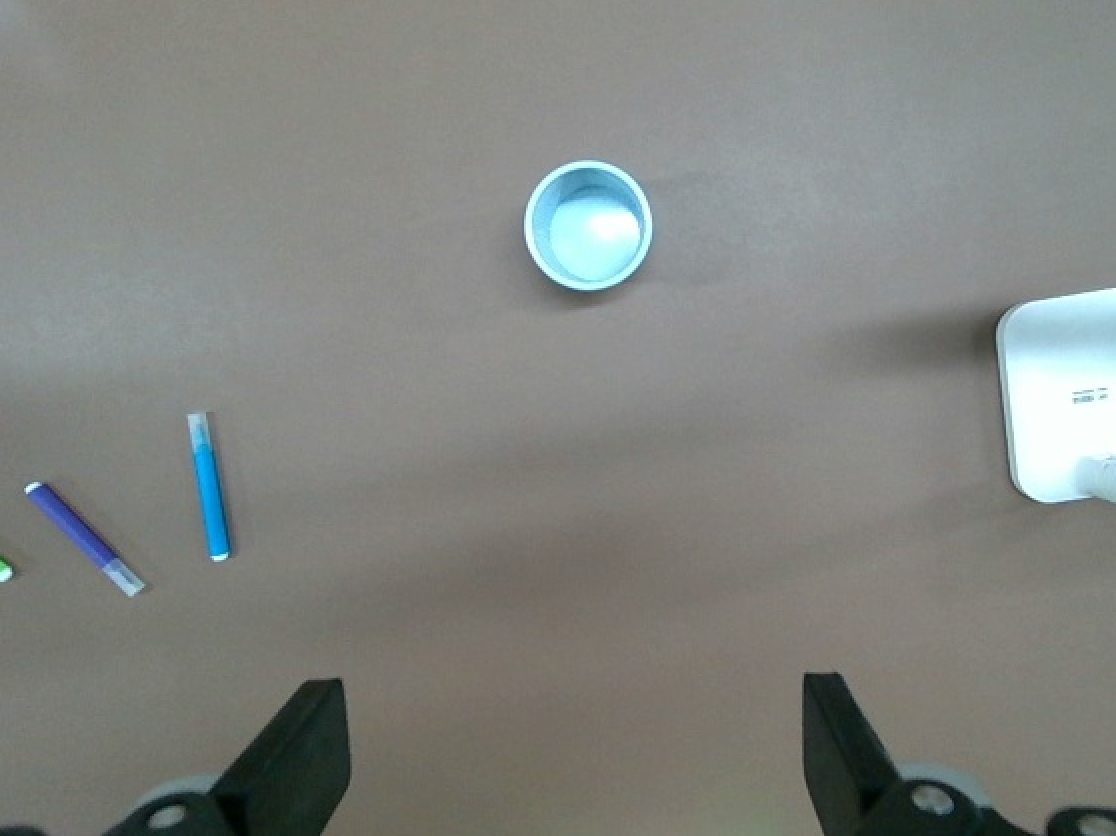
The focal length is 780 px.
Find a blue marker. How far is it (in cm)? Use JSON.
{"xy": [203, 443], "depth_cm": 67.0}
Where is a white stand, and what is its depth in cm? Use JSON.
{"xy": [1077, 355], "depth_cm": 62.3}
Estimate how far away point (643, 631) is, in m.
0.68
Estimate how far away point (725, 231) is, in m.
0.64
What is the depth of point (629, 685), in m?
0.69
